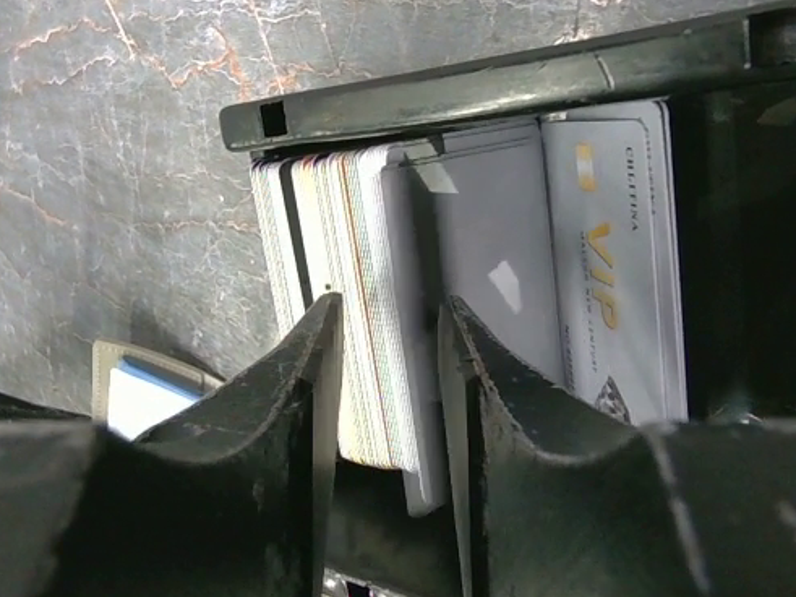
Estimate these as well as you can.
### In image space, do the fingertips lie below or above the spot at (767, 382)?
above

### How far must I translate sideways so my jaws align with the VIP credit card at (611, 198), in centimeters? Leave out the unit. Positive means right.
5

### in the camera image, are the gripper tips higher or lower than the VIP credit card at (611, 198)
lower

